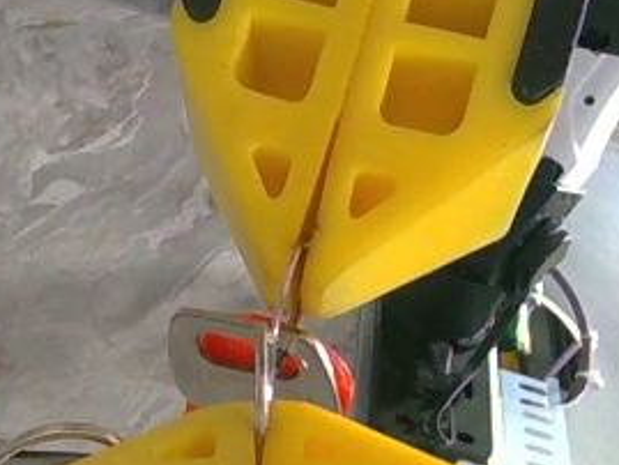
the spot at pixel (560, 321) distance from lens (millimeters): 625
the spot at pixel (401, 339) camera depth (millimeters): 551
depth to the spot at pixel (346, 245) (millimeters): 111
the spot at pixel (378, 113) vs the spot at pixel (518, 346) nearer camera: spot at pixel (378, 113)
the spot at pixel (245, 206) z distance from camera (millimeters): 113
